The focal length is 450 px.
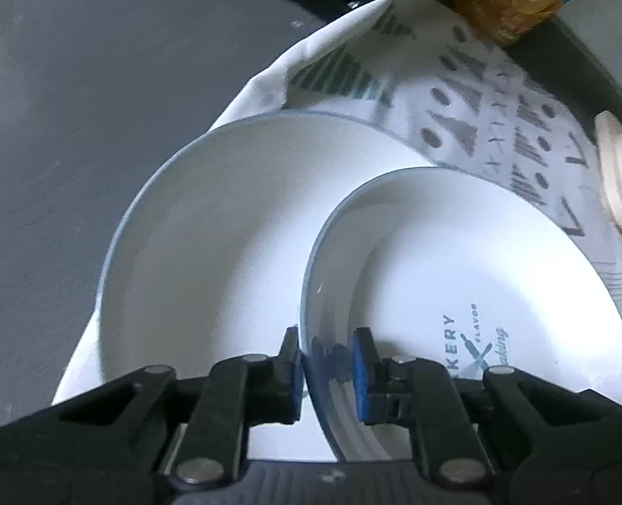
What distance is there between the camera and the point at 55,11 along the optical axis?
0.203m

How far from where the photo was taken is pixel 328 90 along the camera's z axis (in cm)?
26.6

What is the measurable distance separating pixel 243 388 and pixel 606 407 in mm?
76

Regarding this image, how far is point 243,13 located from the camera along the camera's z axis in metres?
0.262

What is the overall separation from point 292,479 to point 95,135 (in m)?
0.197

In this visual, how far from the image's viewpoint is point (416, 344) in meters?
0.186

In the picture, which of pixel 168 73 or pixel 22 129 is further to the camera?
pixel 168 73

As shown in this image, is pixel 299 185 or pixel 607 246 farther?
pixel 607 246

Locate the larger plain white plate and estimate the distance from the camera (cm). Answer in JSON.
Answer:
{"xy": [216, 240], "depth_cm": 19.5}

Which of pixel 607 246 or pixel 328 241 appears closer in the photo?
pixel 328 241

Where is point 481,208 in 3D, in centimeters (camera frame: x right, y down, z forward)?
(8.5, -2.2, 21.2)

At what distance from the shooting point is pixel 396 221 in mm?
203

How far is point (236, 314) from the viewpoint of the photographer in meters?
0.197

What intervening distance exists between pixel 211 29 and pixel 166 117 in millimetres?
74

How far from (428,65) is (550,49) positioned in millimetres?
219

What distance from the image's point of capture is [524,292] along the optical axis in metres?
0.214

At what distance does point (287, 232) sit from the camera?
0.218 metres

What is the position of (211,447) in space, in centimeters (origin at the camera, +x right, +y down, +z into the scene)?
(-1.6, 3.2, 6.7)
